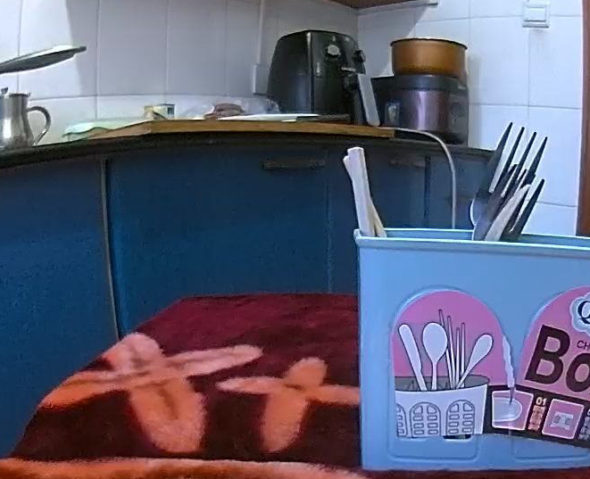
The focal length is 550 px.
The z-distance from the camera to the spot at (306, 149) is 1013 mm.
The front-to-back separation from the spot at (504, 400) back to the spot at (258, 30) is 1330 mm.
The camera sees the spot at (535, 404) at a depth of 229 mm.
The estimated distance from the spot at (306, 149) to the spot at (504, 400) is 822 mm.
